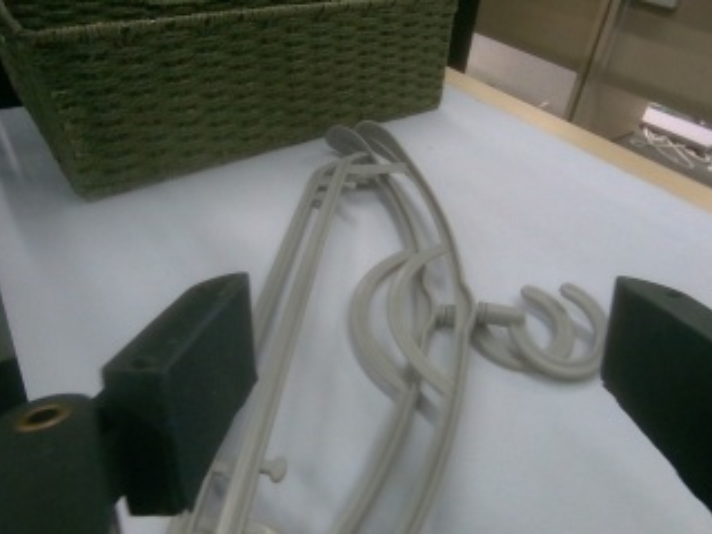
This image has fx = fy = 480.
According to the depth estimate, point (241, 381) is 94 mm from the camera.
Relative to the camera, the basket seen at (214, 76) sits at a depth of 378 mm.
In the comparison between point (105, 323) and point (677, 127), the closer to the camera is point (105, 323).
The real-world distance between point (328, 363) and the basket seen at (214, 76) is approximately 247 mm.
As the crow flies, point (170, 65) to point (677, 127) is 2303 mm.
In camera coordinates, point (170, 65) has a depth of 356 mm.
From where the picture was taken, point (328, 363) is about 267 mm away.
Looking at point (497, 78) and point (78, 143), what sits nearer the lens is point (78, 143).
